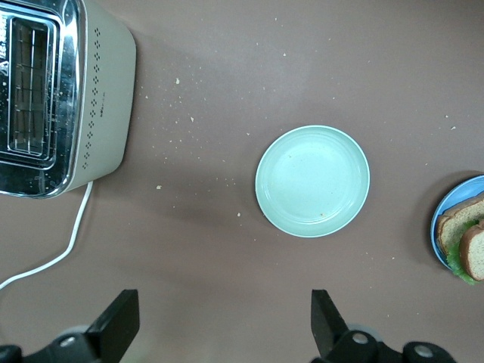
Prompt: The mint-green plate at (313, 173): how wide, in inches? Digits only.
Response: 7.8

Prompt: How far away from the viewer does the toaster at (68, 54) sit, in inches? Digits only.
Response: 11.9

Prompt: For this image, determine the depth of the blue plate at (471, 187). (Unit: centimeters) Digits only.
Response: 53.0

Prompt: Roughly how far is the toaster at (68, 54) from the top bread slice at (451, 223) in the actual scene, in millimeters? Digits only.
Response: 635

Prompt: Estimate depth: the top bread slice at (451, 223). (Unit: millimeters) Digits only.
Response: 526

